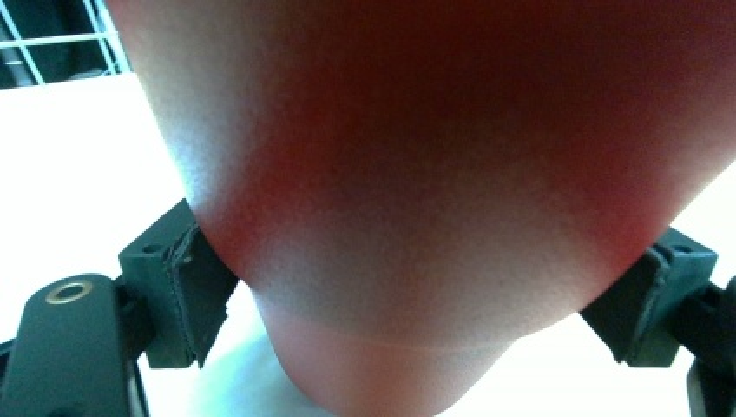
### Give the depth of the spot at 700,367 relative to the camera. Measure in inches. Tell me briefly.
2.6 inches or so.

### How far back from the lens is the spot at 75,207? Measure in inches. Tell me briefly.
Roughly 7.7 inches from the viewpoint.

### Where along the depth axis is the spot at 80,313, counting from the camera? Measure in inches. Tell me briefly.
2.4 inches from the camera.

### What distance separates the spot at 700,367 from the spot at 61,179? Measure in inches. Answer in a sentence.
My estimate is 10.9 inches.

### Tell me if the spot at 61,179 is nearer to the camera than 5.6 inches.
no

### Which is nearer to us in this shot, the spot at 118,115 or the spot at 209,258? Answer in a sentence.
That would be the spot at 209,258.

